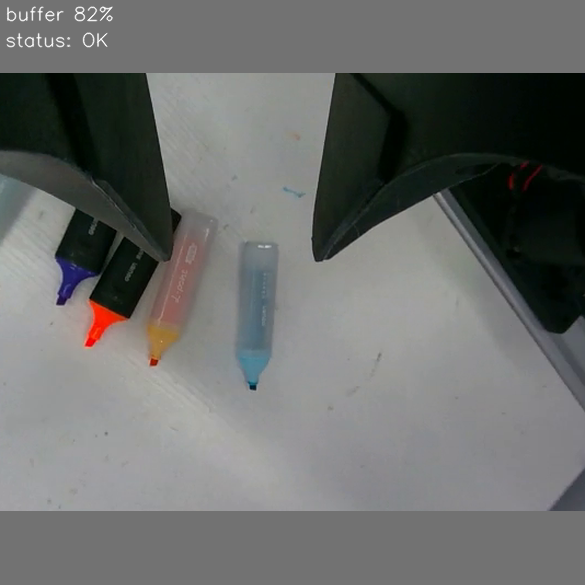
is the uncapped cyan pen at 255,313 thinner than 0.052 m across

Yes.

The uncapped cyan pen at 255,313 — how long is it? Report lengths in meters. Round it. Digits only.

0.10

